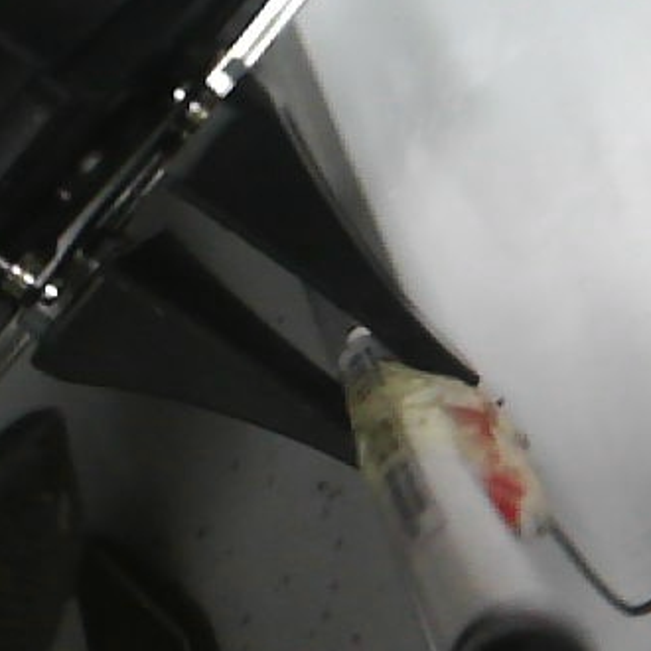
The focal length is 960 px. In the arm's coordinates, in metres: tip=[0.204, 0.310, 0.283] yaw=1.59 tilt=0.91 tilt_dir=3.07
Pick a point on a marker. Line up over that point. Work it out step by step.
Marker: pixel (454, 515)
Where the gripper would land: (409, 493)
Gap right in the image ≈ 0.006 m
Gap up in the image ≈ -0.004 m
Image right, in the arm's axes = (cos(yaw), sin(yaw)) = (cos(1.59), sin(1.59)) = (-0.019, 1.000)
Image up, in the arm's axes = (-sin(yaw), cos(yaw)) = (-1.000, -0.019)
Move = gap right × image right + gap up × image up = 0.006 × (-0.019, 1.000) + (-0.004) × (-1.000, -0.019) = (0.004, 0.006) m
New position = tip + move = (0.204, 0.310) + (0.004, 0.006) = (0.208, 0.316) m
Length of the move = √(0.004² + 0.006²) = 0.007 m
Lined up before the move (within 0.02 m)? 0.007 < 0.02, so yes
